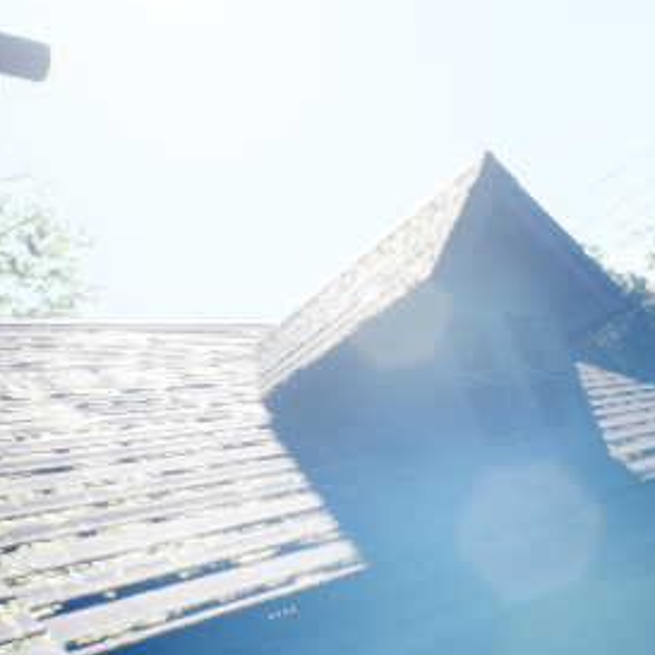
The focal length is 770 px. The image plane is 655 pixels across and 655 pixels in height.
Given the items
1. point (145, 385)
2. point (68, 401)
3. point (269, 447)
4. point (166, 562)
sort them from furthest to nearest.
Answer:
point (145, 385)
point (68, 401)
point (269, 447)
point (166, 562)

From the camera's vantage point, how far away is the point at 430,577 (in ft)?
15.6

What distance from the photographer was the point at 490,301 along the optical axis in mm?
7705

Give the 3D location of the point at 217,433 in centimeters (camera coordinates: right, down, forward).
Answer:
(-92, 96, 695)

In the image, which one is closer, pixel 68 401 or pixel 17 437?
pixel 17 437

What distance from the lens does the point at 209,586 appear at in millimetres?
4313

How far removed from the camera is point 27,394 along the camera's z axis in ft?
24.3

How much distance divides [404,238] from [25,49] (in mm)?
4064

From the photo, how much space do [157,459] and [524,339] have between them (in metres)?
4.07

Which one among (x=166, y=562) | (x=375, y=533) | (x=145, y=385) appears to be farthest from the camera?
(x=145, y=385)

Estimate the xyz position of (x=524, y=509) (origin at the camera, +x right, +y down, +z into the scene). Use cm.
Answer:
(161, 148, 593)

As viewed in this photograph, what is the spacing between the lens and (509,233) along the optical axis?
8137 mm

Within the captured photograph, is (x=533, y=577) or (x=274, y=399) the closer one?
(x=533, y=577)

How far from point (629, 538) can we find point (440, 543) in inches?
112

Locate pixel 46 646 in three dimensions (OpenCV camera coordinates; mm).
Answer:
(-1125, 1324, 3261)

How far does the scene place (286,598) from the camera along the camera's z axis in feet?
14.2

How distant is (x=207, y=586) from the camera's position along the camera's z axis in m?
4.31

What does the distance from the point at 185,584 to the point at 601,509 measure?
3.58 metres

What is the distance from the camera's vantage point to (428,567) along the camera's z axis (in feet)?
15.6

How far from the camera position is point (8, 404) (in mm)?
7073

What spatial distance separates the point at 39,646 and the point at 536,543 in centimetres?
361

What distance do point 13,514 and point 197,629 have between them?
1.62 metres

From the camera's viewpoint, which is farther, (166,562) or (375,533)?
(375,533)
